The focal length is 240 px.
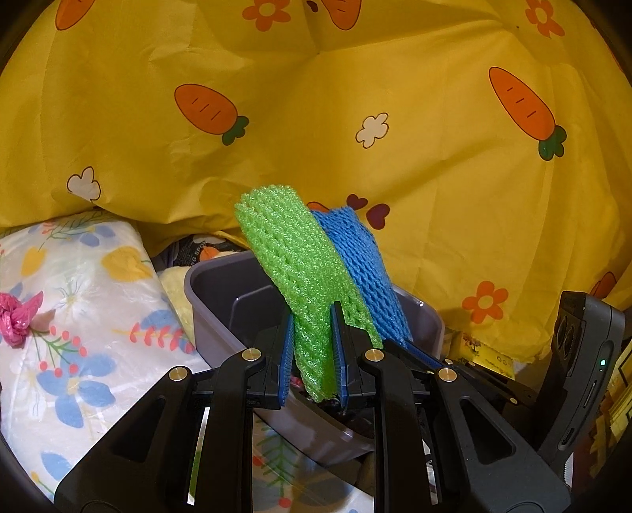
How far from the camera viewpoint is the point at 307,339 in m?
0.11

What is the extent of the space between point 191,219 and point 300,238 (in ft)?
1.31

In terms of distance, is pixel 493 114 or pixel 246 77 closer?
pixel 493 114

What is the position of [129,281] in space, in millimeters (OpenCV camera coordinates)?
(-227, 37, 233)

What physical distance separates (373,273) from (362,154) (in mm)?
257

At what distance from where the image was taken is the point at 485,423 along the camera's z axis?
0.04 m

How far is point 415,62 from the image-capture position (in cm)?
28.0

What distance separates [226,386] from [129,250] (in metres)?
0.32

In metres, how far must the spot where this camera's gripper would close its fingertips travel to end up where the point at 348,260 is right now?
0.08

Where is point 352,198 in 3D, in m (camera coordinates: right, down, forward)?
(0.068, -0.091, 0.400)

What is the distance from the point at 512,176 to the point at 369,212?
0.26 meters

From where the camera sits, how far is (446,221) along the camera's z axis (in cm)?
34.5

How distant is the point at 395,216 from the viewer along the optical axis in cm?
39.8

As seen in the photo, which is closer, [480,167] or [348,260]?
[348,260]

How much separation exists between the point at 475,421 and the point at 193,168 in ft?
1.64

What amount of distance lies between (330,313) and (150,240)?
0.47 metres

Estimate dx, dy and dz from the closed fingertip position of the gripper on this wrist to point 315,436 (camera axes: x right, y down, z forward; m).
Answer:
(0.002, 0.098, 0.005)

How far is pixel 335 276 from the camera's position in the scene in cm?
13.2

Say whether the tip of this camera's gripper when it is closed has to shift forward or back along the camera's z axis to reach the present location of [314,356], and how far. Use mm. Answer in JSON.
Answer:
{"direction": "back", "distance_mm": 28}

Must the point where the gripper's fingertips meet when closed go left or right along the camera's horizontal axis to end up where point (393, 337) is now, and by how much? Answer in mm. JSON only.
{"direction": "right", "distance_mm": 60}

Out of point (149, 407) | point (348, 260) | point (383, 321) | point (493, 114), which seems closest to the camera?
point (149, 407)

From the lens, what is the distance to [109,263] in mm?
231

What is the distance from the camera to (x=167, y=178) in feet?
1.21

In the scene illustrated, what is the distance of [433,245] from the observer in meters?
0.37

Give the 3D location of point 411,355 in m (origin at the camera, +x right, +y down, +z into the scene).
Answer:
(0.064, 0.068, 0.137)

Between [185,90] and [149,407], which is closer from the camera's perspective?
[149,407]

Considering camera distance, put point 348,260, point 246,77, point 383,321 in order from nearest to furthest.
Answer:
point 383,321, point 348,260, point 246,77
